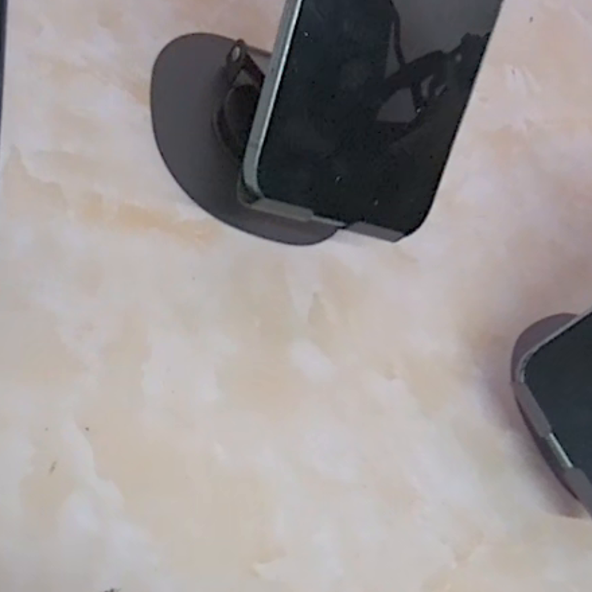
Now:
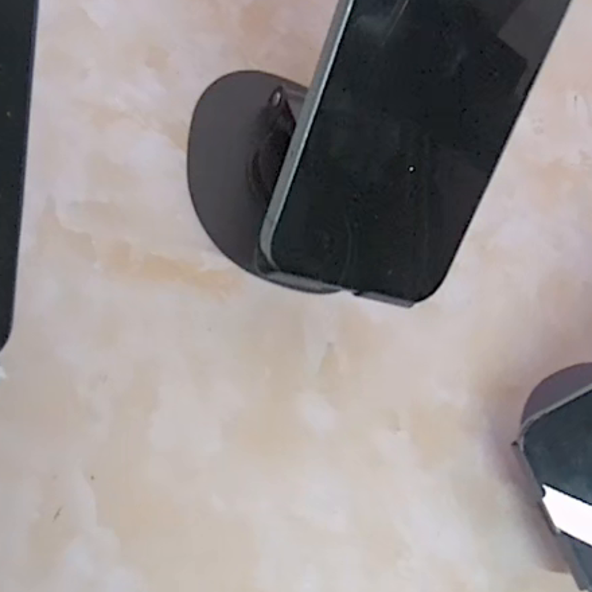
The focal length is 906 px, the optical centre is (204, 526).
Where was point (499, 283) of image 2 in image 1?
[470, 237]
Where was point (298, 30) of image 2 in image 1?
out of view
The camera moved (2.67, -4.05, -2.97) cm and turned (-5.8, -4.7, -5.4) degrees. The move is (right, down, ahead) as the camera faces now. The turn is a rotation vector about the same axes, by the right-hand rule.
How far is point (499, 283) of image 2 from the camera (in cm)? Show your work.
Match in image 1: (470, 237)
Lens distortion: small, but non-square pixels can throw off triangulation
Depth by eye ≈ 37.9 cm
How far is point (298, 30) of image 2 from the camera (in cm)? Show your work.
Match in image 1: out of view, so can't triangulate
Depth by eye ≈ 36.2 cm
